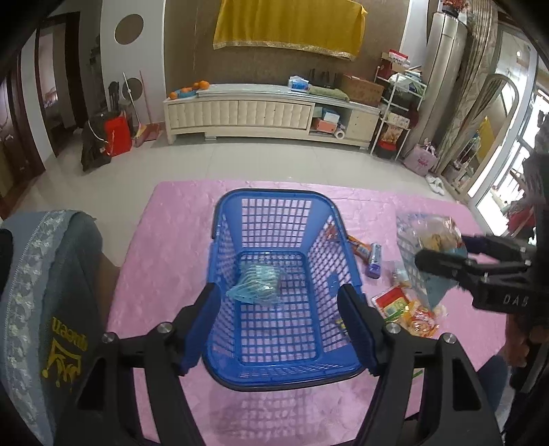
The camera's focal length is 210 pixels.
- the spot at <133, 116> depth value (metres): 1.3
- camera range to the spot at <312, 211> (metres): 0.3
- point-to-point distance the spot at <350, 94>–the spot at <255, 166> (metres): 0.9
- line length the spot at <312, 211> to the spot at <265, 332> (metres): 0.2
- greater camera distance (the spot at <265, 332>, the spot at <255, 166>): spot at <255, 166>
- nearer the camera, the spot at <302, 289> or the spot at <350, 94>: spot at <302, 289>
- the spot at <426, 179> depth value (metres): 1.4
